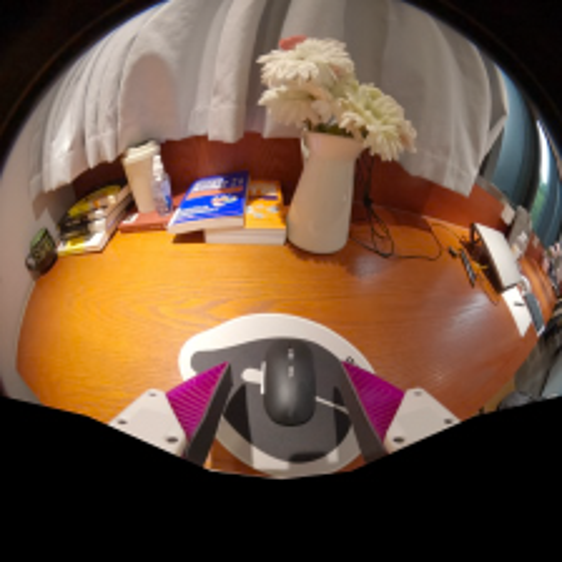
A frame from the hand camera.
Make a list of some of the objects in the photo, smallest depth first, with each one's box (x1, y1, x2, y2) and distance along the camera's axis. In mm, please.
- white flower: [339, 85, 416, 161], 180 mm
- gray mouse pad: [191, 339, 351, 464], 197 mm
- black computer mouse: [263, 339, 316, 427], 209 mm
- white flower: [258, 88, 319, 125], 219 mm
- white paper cup: [123, 140, 161, 213], 316 mm
- clear plastic bottle: [153, 156, 173, 216], 362 mm
- white flower vase: [286, 130, 364, 253], 363 mm
- red book: [118, 193, 186, 233], 399 mm
- blue book: [166, 171, 248, 233], 399 mm
- black cable: [349, 153, 444, 261], 499 mm

